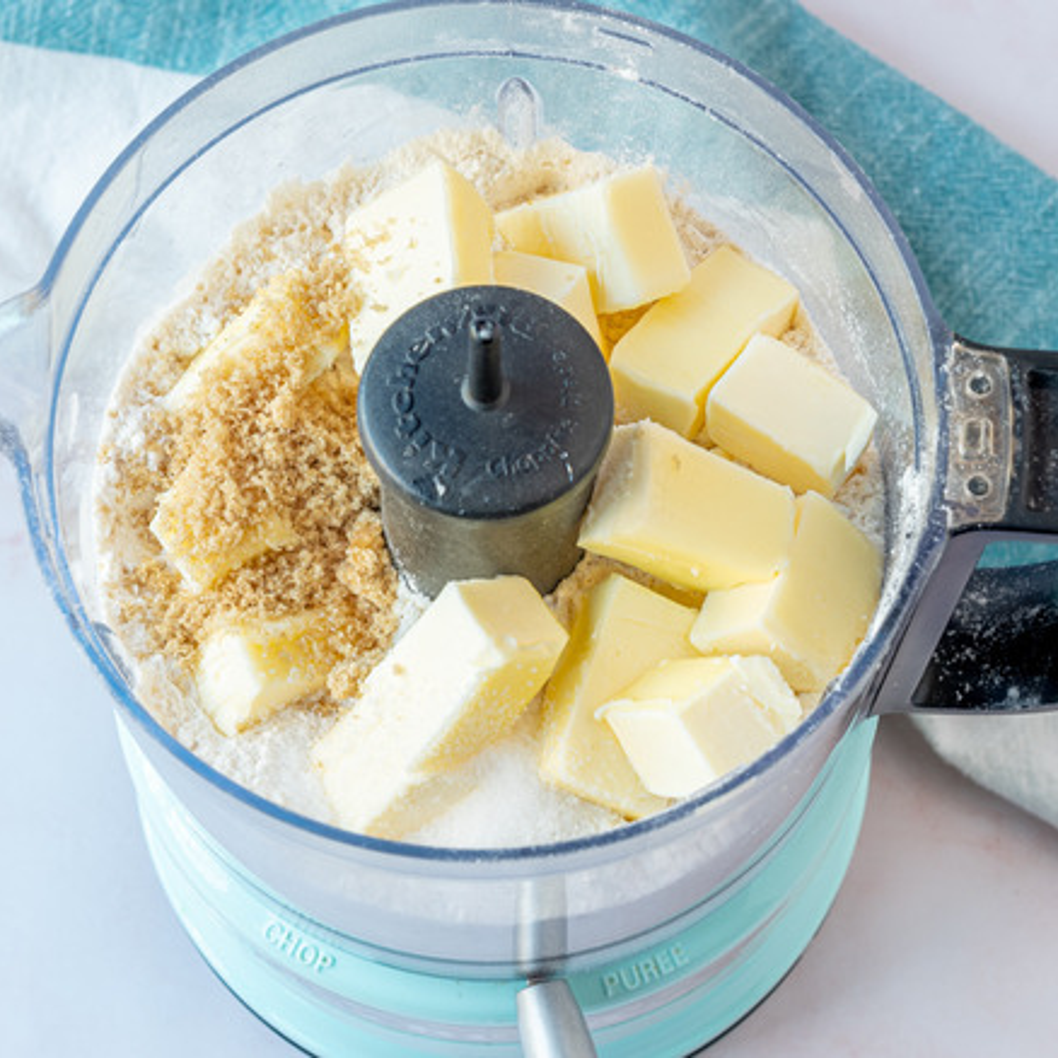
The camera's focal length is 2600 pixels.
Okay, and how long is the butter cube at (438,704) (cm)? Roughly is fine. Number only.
5
